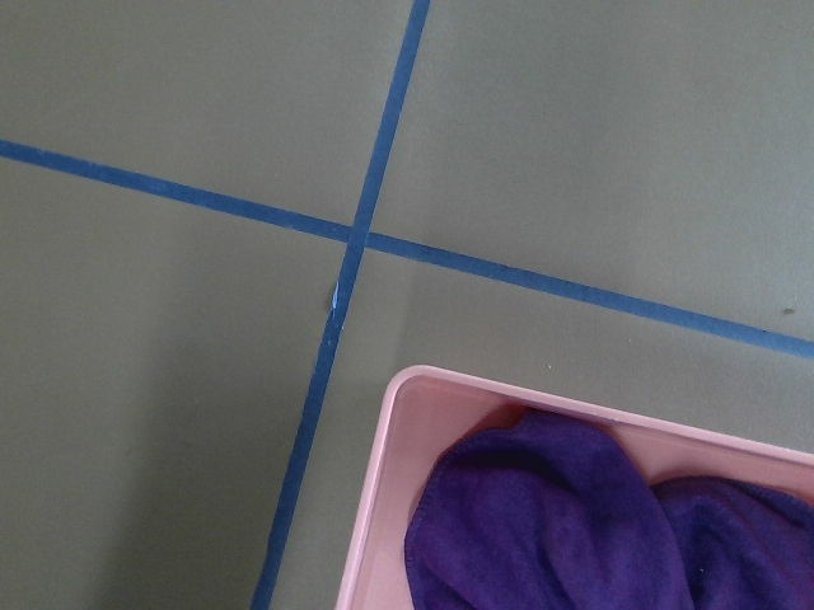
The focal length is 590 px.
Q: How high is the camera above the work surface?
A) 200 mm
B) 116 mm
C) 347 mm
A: C)
